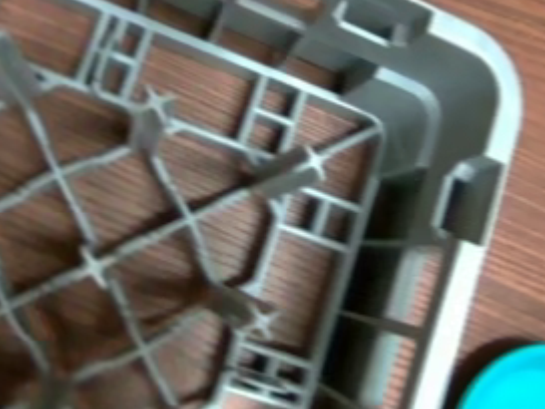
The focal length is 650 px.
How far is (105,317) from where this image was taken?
27.7 centimetres

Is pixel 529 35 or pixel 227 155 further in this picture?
pixel 529 35

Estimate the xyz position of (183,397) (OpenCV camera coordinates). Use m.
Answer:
(-0.038, 0.083, 0.282)

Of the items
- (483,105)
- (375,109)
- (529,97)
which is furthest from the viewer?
(529,97)

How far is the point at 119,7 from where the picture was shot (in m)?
0.272

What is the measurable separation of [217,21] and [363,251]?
0.373 feet

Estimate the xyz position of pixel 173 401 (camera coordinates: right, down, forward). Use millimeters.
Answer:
(-41, 82, 274)

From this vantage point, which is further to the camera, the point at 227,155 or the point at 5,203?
the point at 227,155

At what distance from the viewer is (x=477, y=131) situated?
0.222 metres

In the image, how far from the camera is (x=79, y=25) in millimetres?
280

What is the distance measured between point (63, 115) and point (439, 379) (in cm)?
18.4

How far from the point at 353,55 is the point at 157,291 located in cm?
12.9

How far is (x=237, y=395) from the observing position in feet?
0.939

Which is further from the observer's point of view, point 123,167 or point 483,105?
point 123,167

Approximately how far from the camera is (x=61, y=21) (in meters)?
0.278

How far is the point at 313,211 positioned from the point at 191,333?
0.076 meters

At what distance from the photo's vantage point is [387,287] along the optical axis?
251 millimetres

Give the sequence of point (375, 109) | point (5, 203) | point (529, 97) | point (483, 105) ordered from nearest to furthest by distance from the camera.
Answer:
1. point (483, 105)
2. point (5, 203)
3. point (375, 109)
4. point (529, 97)

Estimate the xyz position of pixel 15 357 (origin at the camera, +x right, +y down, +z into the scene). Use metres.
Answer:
(-0.105, 0.062, 0.268)

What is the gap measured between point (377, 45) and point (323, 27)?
2.0 centimetres

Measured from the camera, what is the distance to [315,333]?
0.290 m

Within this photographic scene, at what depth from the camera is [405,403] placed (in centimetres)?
20.4

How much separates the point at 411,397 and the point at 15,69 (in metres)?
0.167
